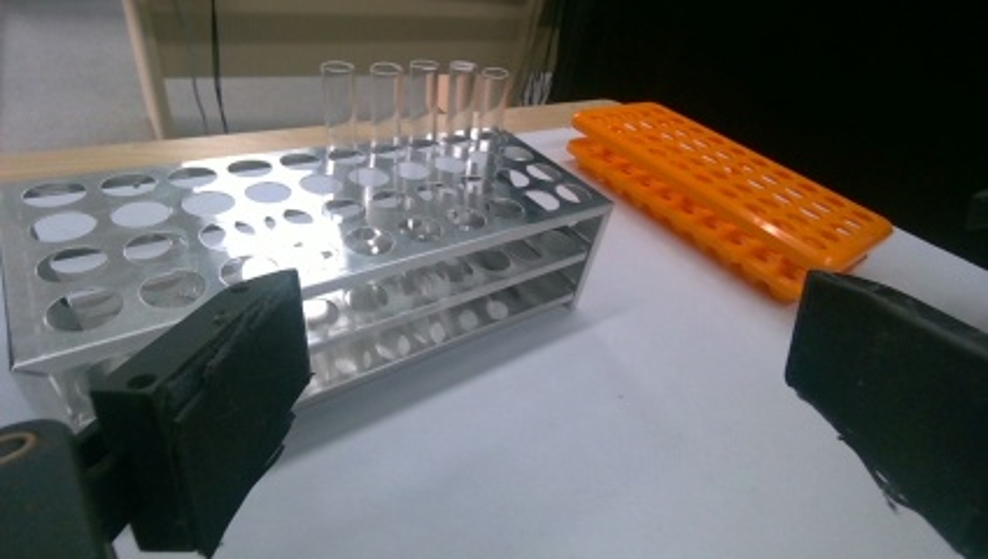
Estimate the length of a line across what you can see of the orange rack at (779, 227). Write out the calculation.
Real span ≈ 23.3 cm
Edge pixels: (575, 130), (851, 267)
Span in pixels = √((851 - 575)² + (267 - 130)²) = 308 px
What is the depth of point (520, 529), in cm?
19.7
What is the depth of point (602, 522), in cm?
20.6
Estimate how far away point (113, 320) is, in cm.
14.9
